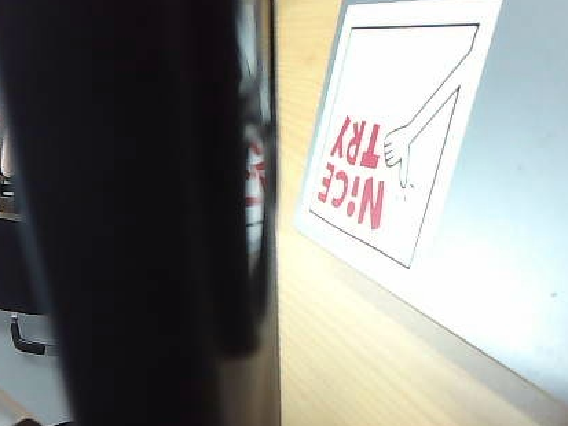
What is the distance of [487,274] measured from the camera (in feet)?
0.552

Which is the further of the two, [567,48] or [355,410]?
[355,410]

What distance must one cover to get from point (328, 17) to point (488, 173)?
17.5 cm

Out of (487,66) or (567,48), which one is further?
(487,66)

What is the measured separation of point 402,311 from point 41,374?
3.119 m

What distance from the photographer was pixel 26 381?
2.950 meters

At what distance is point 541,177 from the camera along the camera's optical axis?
0.511 ft

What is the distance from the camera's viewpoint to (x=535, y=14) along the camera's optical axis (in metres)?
0.165

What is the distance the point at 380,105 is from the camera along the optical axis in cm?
22.5

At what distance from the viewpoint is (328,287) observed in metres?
0.283

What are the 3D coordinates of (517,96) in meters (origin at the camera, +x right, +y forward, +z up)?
(0.062, 0.167, 0.031)

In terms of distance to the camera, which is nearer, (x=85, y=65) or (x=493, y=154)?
(x=85, y=65)

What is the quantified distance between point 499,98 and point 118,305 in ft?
0.479

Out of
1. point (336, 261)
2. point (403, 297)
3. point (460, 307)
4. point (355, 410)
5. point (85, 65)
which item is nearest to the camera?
point (85, 65)

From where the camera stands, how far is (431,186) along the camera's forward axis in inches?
7.64

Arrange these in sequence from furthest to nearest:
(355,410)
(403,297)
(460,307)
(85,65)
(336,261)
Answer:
(336,261) → (355,410) → (403,297) → (460,307) → (85,65)

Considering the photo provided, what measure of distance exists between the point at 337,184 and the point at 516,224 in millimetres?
94

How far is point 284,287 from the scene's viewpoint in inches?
12.69

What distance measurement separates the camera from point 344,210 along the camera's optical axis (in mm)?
238

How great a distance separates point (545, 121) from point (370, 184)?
0.251 feet

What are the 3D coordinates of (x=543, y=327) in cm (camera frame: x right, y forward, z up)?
(6.3, 15.0, -2.8)

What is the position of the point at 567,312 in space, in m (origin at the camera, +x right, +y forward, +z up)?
(0.066, 0.144, -0.023)

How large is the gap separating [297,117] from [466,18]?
0.504 feet
